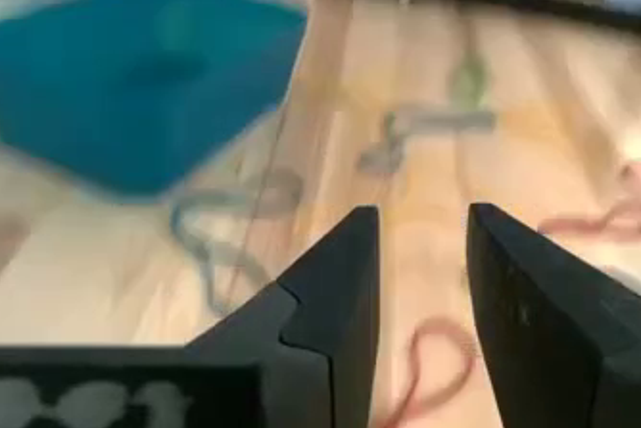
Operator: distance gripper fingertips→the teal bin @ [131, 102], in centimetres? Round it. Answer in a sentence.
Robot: The straight-line distance between the gripper tips and the teal bin @ [131, 102] is 23 cm.
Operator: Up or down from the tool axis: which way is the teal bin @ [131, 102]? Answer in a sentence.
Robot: In the gripper's own frame, pointing straight at the teal bin @ [131, 102] requires the gripper to move down.
